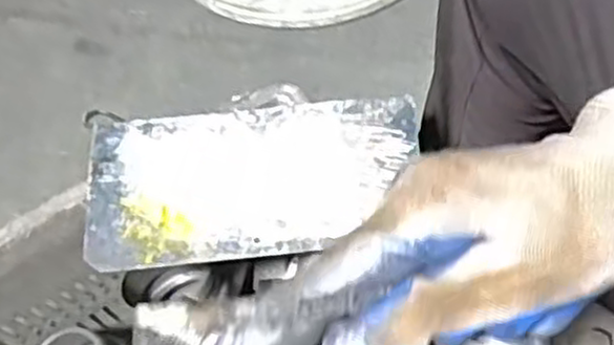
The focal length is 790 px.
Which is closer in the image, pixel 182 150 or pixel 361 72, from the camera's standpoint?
pixel 182 150

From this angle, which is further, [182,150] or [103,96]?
[103,96]

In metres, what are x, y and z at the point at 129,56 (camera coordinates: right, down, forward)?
(-0.202, -0.134, 0.973)

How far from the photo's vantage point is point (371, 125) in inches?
23.21

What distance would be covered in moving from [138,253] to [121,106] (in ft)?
1.380

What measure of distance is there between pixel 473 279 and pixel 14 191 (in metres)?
0.775

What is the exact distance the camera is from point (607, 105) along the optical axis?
0.875 ft

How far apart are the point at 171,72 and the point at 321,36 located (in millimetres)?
181

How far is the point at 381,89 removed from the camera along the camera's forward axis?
935mm

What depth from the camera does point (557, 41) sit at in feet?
1.493

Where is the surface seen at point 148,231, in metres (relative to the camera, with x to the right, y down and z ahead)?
(-0.108, 0.042, 0.571)

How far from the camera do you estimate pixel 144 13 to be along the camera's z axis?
0.999m

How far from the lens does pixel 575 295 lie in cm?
23.3

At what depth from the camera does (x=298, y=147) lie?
0.589 metres

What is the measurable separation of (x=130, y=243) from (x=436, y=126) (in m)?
0.270

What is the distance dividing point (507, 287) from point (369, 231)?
0.045 meters

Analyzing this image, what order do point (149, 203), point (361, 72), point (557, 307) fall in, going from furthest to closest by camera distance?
1. point (361, 72)
2. point (149, 203)
3. point (557, 307)

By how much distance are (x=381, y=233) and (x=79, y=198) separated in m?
0.401

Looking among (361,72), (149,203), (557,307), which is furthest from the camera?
(361,72)

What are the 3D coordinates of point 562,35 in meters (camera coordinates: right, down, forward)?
(0.148, -0.080, 0.449)

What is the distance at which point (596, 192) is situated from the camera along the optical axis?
0.234 meters

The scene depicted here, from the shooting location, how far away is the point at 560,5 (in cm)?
43.8

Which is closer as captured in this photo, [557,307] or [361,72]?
[557,307]
